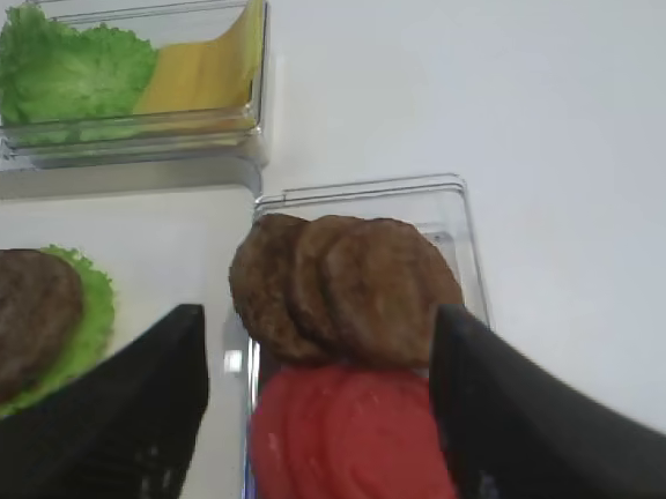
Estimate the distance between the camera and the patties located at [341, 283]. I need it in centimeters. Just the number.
31
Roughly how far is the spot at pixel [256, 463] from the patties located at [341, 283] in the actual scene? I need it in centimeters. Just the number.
10
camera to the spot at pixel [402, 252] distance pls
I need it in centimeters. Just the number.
34
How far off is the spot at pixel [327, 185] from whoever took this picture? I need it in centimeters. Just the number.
41
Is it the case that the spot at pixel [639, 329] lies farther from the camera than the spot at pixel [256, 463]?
yes
